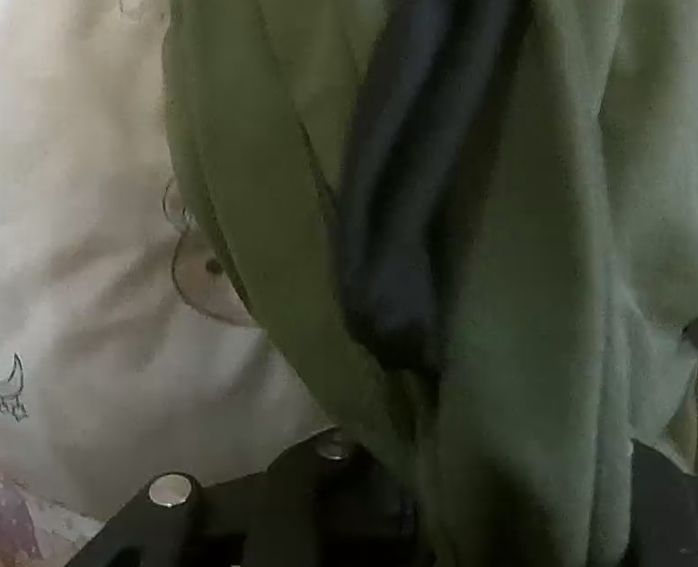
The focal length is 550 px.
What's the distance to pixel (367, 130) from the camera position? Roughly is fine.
I'd estimate 8 cm.
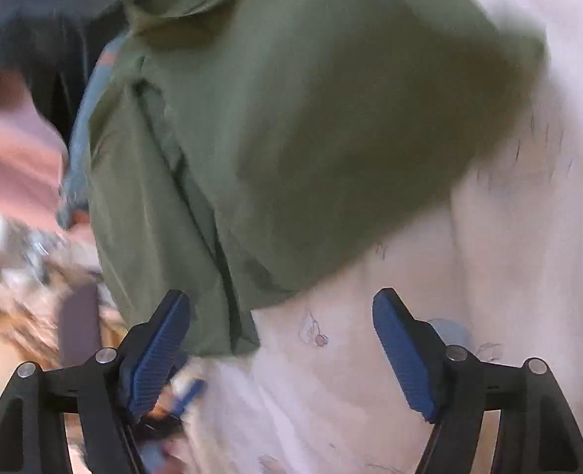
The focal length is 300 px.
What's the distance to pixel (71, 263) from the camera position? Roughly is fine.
I'd estimate 202 cm.
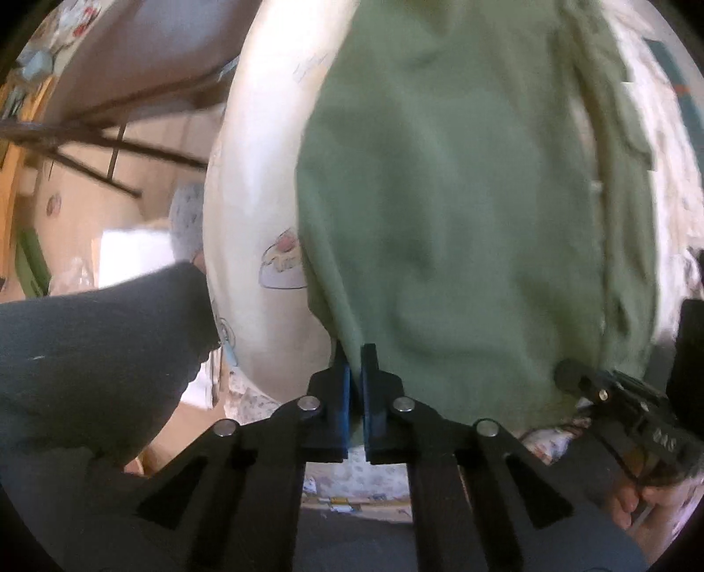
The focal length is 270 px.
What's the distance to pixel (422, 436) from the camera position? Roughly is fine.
I'd estimate 6 cm.
